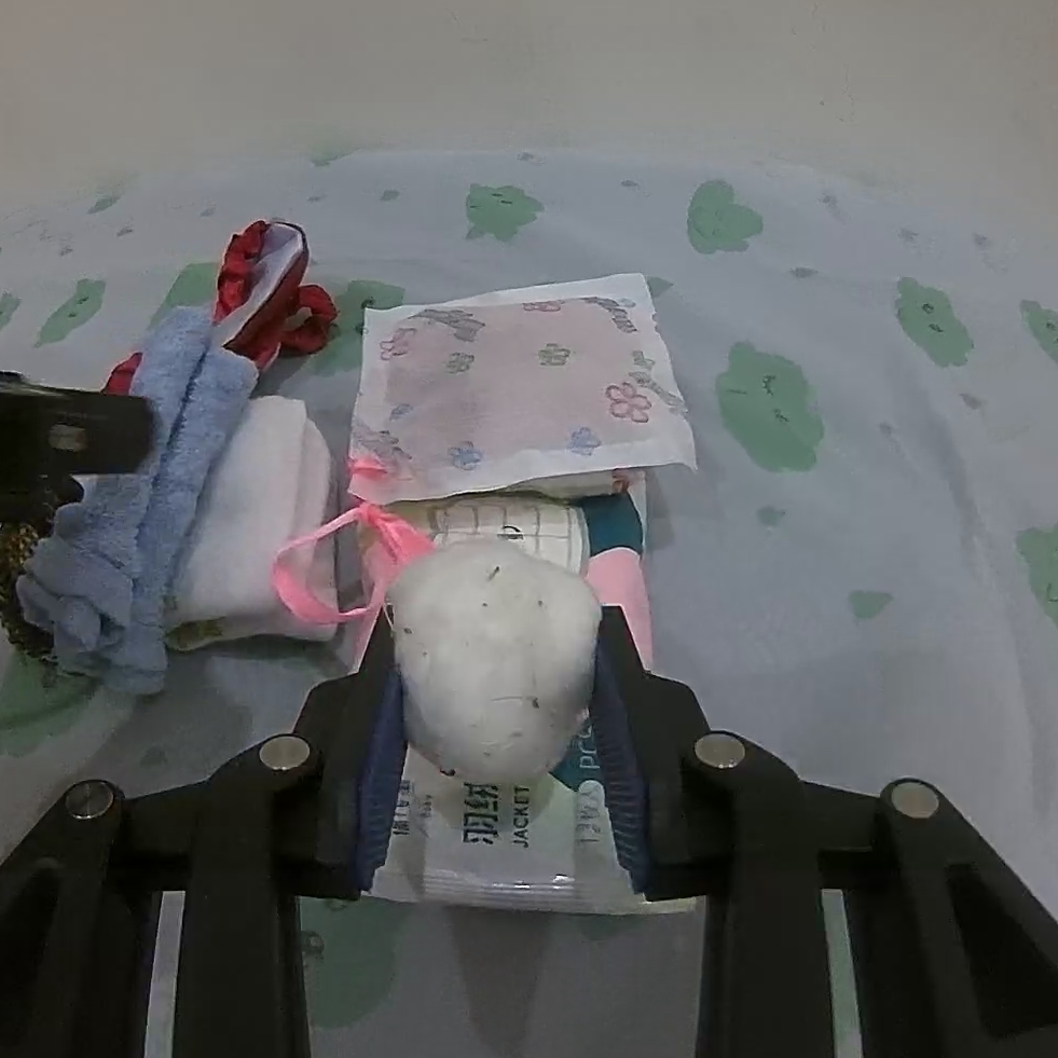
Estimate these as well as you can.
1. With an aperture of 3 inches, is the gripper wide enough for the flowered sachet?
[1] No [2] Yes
1
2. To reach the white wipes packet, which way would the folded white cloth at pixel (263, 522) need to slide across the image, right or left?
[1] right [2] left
1
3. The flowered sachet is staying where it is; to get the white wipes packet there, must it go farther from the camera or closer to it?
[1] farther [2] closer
1
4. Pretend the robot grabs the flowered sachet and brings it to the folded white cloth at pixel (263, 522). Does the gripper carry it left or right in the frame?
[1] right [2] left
2
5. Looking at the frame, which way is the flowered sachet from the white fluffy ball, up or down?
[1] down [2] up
2
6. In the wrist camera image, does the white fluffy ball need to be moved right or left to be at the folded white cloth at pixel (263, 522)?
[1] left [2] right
1
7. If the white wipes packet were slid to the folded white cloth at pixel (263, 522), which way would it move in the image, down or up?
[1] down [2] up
2
